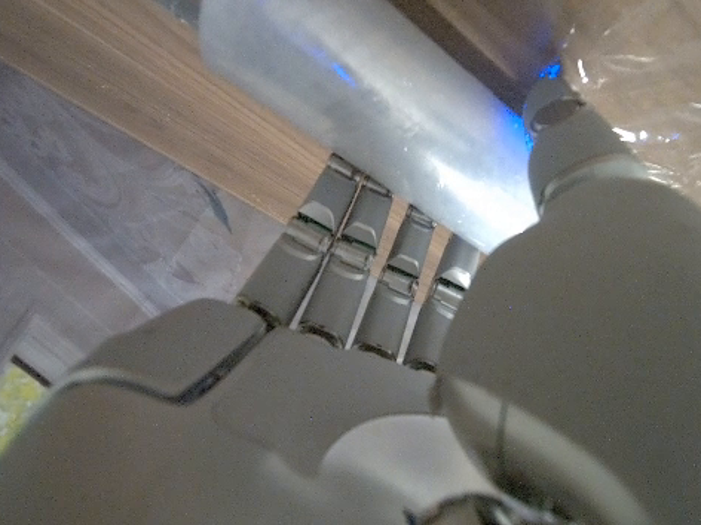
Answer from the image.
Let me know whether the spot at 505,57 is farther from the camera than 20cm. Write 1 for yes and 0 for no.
0

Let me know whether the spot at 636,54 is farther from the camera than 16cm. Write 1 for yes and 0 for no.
0

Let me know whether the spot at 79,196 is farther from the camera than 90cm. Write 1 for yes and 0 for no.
0

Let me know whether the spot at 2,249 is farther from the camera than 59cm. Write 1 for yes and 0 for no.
0

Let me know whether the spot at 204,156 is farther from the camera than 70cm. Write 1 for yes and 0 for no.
0

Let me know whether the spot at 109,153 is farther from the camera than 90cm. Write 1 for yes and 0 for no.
0

